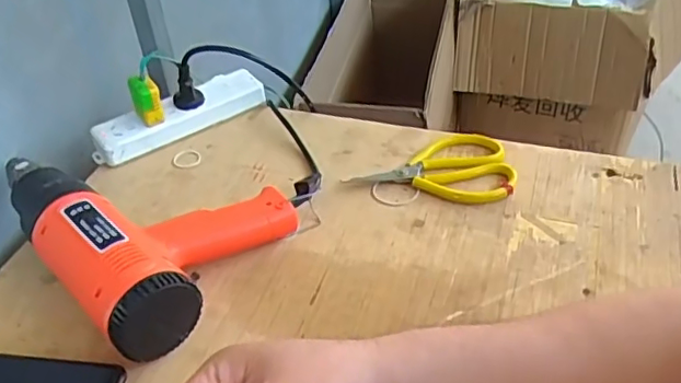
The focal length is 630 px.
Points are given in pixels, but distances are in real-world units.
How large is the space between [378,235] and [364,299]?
71mm

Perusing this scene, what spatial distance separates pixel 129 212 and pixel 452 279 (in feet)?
1.04

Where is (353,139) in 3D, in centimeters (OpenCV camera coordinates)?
(1.4, -5.6, 67.9)

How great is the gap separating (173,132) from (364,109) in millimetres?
536

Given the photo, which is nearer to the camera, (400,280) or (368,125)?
(400,280)

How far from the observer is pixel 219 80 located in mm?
724

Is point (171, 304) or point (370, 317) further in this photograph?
point (370, 317)

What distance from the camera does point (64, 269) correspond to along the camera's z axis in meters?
0.49

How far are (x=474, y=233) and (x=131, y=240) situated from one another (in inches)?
11.66

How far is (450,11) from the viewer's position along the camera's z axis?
142.3 cm

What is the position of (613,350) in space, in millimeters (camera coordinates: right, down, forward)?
(158, 92, 365)

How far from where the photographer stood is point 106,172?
0.66 m

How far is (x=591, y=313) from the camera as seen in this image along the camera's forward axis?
387mm

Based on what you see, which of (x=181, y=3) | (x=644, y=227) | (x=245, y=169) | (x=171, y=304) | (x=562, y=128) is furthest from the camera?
(x=562, y=128)

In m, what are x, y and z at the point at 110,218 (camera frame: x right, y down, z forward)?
(-0.185, 0.021, 0.505)

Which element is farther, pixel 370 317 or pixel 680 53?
pixel 680 53

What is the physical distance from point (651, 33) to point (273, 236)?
1172mm

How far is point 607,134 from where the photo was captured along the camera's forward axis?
152.5cm

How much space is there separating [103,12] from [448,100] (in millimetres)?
932

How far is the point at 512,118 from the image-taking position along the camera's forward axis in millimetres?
1559

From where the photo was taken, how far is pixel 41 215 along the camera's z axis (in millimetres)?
518

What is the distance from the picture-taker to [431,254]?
21.74 inches

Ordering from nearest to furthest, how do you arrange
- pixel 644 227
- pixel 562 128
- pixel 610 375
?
pixel 610 375 < pixel 644 227 < pixel 562 128
